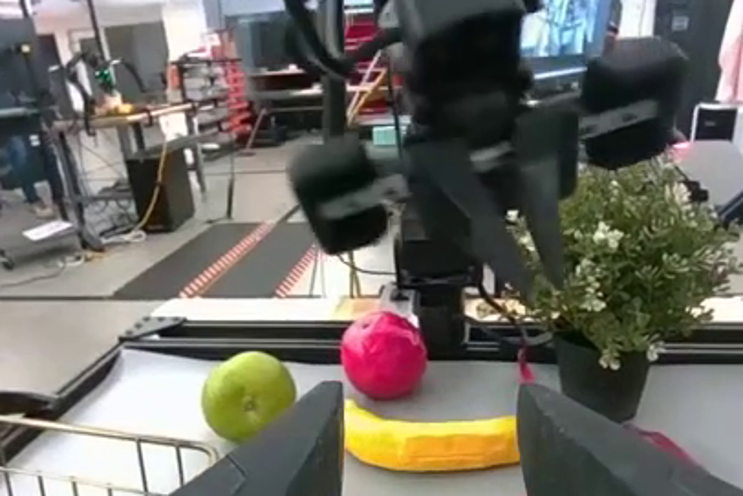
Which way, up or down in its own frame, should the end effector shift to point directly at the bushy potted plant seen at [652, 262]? down
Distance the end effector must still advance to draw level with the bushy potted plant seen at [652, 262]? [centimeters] 32cm
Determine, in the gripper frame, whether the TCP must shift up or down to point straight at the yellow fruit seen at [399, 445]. down
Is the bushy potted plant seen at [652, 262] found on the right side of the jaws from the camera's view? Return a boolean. true
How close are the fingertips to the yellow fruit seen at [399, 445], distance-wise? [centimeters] 36cm
